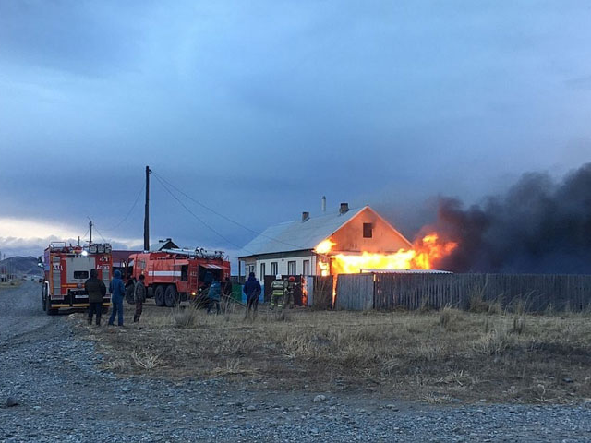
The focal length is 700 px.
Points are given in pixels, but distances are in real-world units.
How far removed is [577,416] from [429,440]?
7.77 ft

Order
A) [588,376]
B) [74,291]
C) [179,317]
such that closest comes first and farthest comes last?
1. [588,376]
2. [179,317]
3. [74,291]

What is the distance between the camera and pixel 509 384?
413 inches

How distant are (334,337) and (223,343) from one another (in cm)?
247

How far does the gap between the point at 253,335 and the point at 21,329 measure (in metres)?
7.83

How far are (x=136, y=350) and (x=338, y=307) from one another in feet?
64.5

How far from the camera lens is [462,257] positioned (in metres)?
41.2

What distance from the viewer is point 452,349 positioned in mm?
13482

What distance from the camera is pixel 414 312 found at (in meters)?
27.4

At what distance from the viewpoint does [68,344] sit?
14909 millimetres

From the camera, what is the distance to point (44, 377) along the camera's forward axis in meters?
10.8

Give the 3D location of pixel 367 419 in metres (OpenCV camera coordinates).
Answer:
(0.83, 2.28, 8.05)

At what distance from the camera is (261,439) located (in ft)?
23.0

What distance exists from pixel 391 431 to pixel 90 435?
10.3 feet

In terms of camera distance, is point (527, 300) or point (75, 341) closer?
point (75, 341)

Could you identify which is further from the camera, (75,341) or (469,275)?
(469,275)

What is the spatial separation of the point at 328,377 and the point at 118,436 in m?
4.28

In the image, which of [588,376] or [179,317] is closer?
[588,376]

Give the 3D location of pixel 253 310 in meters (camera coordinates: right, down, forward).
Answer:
(-1.32, 2.80, 21.89)

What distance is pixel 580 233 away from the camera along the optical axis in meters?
37.7

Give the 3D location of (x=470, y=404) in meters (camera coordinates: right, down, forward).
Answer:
(2.25, 2.36, 9.01)

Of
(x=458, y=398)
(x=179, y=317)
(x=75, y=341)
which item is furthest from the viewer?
(x=179, y=317)

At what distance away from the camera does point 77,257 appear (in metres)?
26.6
